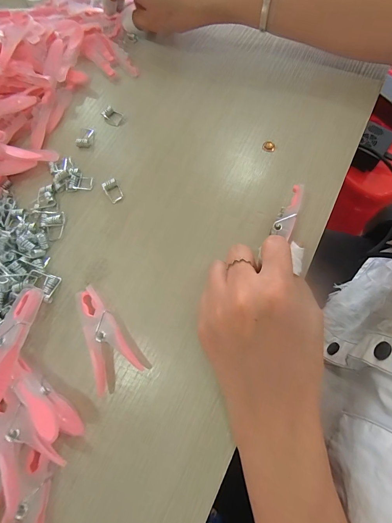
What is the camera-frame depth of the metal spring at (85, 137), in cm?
30.1
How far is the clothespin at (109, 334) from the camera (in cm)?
22.5
